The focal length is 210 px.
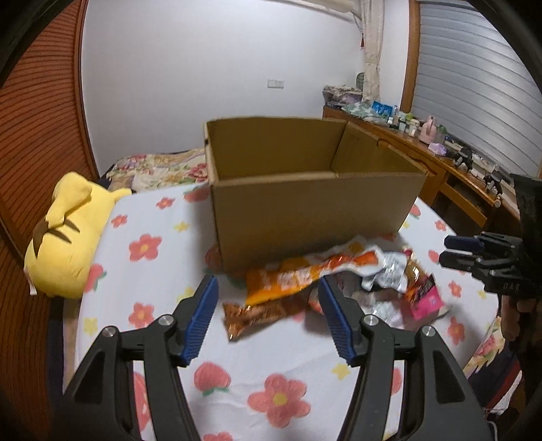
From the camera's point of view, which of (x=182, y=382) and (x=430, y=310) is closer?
(x=182, y=382)

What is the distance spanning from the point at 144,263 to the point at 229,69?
1953 millimetres

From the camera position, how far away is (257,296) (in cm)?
20.1

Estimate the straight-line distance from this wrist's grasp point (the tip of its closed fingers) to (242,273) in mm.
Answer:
123

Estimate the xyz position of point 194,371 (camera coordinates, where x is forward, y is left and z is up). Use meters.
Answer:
(0.152, 0.072, -0.139)

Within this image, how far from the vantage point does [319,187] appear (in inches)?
7.59

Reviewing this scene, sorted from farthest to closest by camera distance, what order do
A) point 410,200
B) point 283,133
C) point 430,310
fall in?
point 283,133, point 410,200, point 430,310

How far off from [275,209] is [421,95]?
81.81 inches

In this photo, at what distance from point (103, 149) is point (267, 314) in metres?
2.29

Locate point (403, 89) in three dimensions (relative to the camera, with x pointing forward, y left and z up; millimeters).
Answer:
(1323, -1250, 1261)

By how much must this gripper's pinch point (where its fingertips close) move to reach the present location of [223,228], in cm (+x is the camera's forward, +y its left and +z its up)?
(6.6, 4.4, 3.1)

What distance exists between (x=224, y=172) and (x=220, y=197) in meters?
0.25

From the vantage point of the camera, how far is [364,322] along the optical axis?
71mm

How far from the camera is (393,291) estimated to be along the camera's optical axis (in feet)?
0.70

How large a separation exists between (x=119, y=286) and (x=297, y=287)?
222 mm

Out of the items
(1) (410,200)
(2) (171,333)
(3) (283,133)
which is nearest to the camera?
(2) (171,333)

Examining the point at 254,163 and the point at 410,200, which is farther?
the point at 254,163

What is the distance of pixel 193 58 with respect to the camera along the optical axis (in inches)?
51.70

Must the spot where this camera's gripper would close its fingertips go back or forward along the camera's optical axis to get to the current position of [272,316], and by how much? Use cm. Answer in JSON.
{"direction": "forward", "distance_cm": 6.6}

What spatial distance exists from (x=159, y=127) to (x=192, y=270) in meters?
1.95

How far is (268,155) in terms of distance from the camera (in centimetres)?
40.4

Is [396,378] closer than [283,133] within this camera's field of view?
Yes

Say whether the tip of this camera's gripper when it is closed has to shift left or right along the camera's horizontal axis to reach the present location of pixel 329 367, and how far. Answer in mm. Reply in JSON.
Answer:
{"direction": "right", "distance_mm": 59}

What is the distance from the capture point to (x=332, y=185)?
195mm

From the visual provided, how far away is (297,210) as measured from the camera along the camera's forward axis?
20.6 centimetres

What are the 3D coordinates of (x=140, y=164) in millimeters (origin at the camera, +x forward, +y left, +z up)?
(1019, 757, 354)

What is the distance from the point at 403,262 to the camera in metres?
0.22
